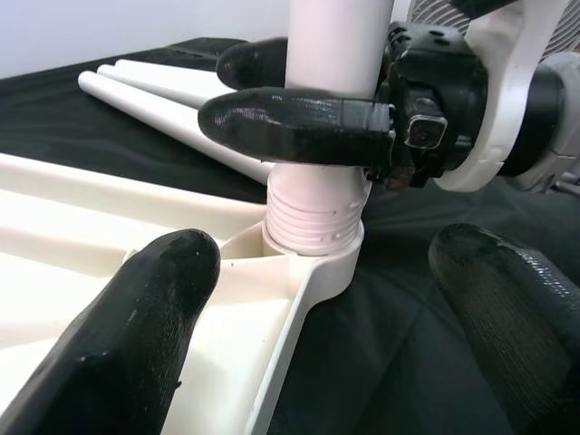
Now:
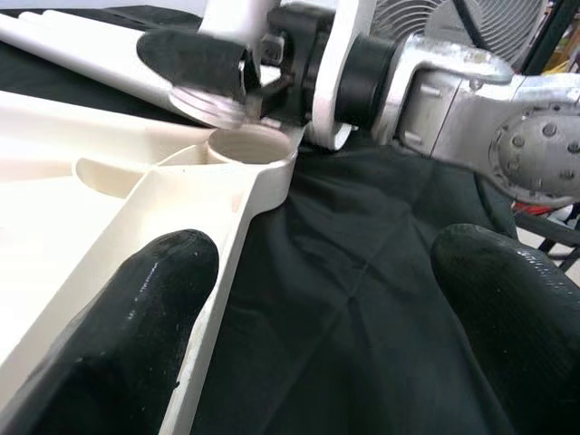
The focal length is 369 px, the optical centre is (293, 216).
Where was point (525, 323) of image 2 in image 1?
on the gripper
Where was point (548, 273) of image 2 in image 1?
on the gripper
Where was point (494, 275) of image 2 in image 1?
on the gripper
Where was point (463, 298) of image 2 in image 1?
on the gripper
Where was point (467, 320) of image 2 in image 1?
on the gripper
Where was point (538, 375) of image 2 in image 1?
on the gripper
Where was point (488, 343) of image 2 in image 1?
on the gripper
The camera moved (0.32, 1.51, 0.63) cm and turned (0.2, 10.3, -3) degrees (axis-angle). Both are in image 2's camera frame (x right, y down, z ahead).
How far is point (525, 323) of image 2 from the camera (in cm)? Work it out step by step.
In image 1: it moves with the camera, so can't triangulate
Depth by eye ~ 6.6 cm
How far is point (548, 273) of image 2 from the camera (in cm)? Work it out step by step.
In image 1: it moves with the camera, so can't triangulate
Depth by eye ~ 6.8 cm
